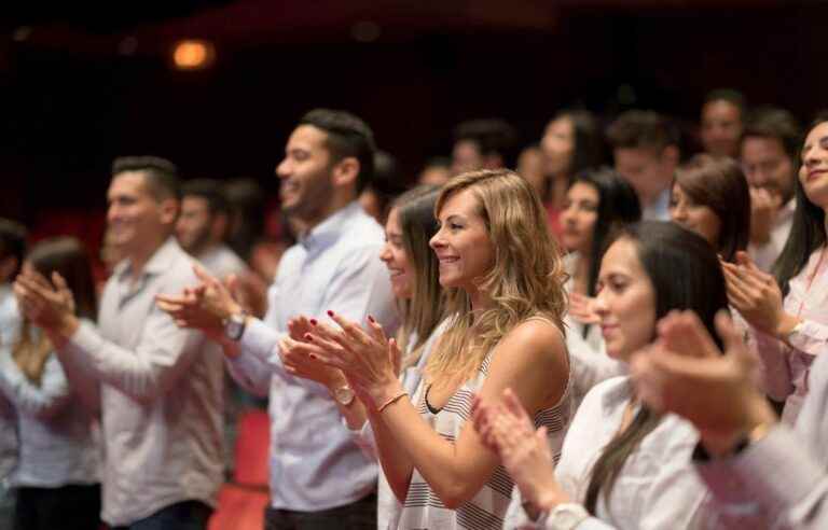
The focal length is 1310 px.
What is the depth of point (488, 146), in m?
6.30
